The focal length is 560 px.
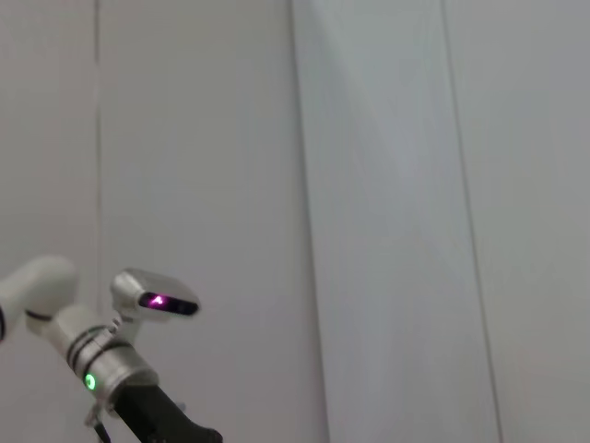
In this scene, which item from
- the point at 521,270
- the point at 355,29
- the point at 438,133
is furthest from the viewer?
the point at 355,29

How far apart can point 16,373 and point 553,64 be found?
31.37 inches

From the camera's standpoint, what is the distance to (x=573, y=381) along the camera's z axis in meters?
0.534

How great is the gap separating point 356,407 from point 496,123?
480 millimetres

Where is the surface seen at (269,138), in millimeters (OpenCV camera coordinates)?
(-60, -160, 1053)

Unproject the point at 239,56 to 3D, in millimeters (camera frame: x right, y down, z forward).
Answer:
(-118, -315, 1059)

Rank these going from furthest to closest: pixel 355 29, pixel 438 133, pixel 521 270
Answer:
pixel 355 29, pixel 438 133, pixel 521 270

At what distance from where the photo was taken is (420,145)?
2.479 ft

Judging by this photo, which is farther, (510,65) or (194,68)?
(194,68)

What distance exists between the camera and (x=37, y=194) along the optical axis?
33.51 inches

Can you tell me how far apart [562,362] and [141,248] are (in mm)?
632

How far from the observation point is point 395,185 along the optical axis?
31.46 inches

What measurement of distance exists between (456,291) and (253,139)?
0.513m

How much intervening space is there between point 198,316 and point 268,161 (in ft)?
1.036

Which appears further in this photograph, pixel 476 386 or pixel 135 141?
pixel 135 141

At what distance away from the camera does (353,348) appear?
2.887ft

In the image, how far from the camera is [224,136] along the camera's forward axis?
1.012 m

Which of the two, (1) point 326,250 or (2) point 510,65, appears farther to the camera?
(1) point 326,250

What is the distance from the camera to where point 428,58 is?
0.756 meters

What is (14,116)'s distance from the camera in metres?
0.856

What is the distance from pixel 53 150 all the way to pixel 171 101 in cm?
21.5

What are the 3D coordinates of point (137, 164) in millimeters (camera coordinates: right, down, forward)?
(-272, -98, 931)

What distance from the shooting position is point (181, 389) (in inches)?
34.80
